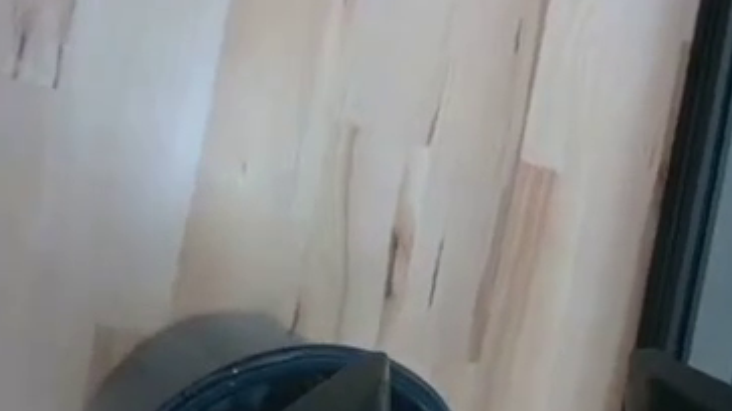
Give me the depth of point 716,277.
about 161.8 centimeters
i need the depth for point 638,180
about 31.7 centimeters
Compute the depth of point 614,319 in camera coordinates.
about 31.4 centimeters
